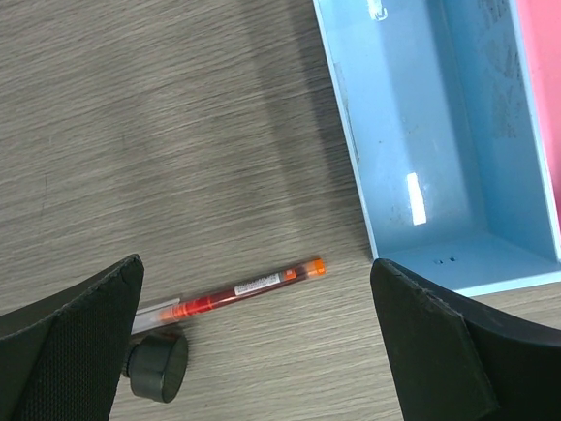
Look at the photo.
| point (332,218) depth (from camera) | 23.8 cm |
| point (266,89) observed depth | 23.3 cm |
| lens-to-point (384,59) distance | 22.4 cm |
